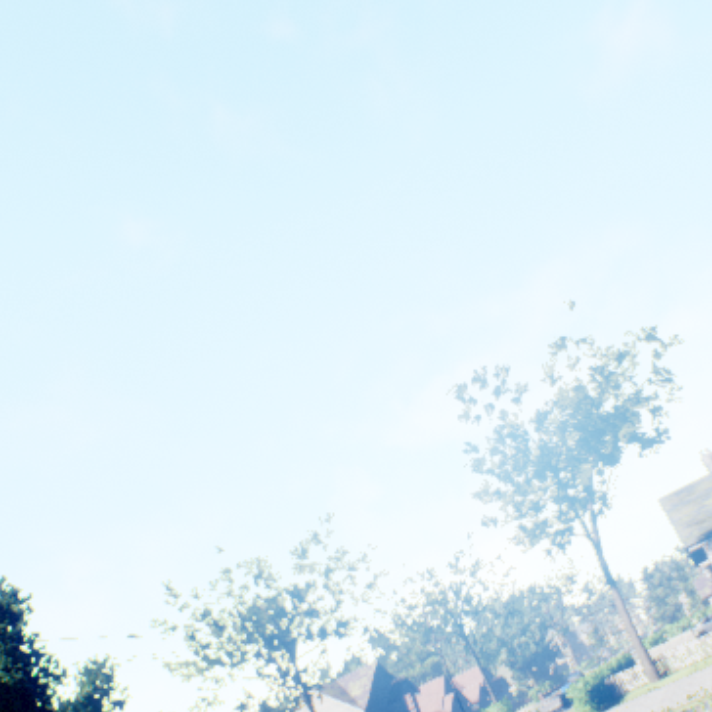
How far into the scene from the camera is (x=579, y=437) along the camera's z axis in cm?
3999

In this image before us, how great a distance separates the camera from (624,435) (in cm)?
3527

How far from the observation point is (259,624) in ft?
155

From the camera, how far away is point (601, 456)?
41828 millimetres

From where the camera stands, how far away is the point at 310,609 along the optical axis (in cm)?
4772

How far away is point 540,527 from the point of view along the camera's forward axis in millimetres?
38911

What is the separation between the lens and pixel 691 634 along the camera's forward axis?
5601 cm

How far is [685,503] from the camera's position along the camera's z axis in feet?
57.3
